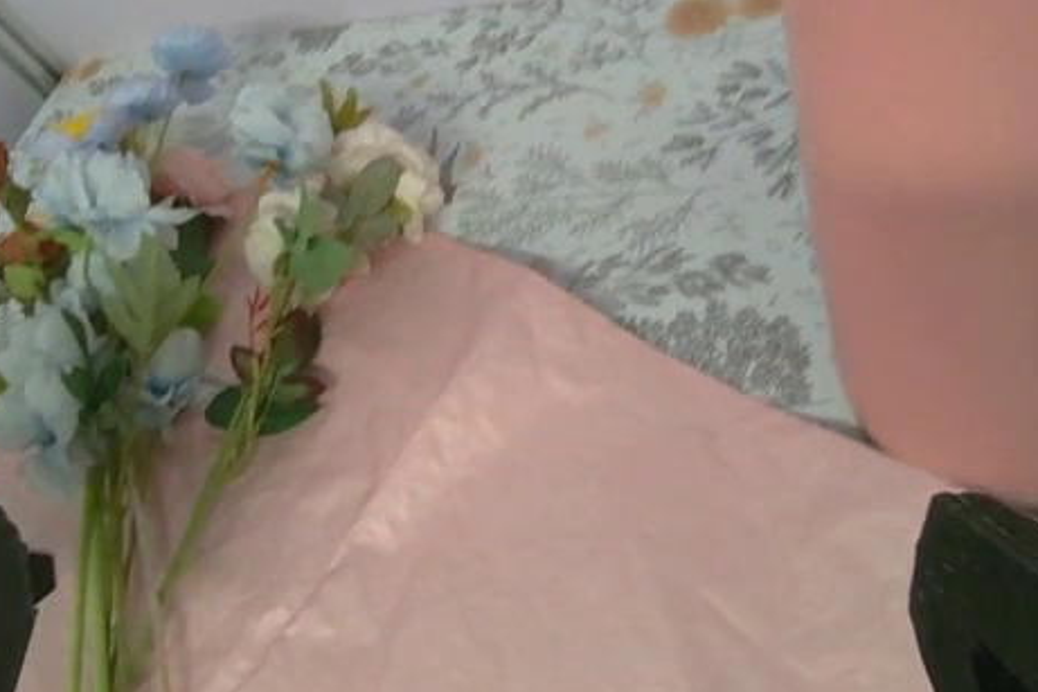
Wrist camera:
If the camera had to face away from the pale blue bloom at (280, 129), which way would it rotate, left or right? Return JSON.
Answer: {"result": "right"}
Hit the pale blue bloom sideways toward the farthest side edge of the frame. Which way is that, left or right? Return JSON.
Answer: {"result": "right"}
